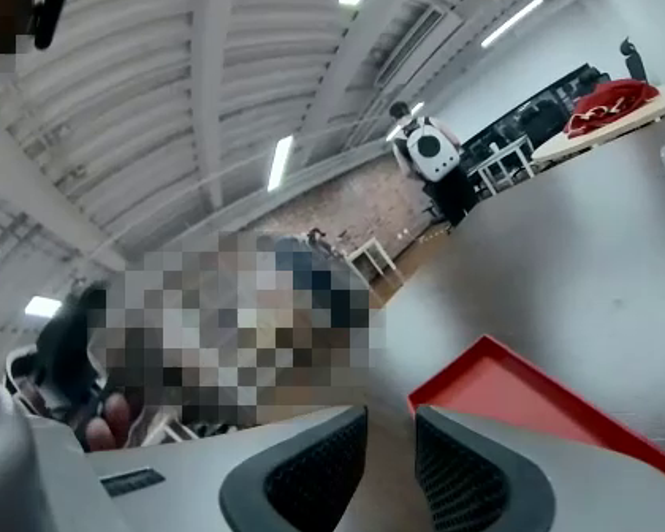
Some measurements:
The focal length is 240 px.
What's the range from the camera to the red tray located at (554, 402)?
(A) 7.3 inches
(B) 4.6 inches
(B) 4.6 inches
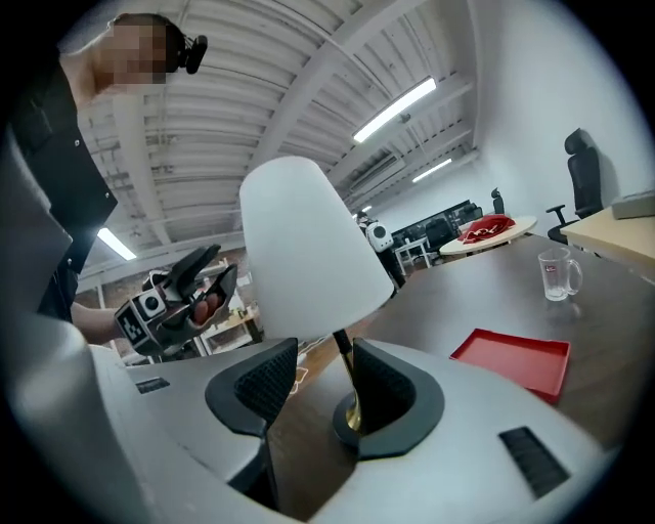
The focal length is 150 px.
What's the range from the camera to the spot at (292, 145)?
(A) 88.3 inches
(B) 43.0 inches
(A) 88.3 inches
